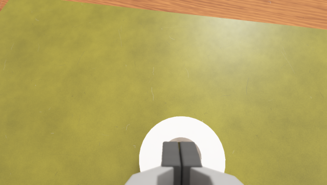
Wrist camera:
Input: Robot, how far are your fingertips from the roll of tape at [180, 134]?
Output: About 2.0 inches straight-line.
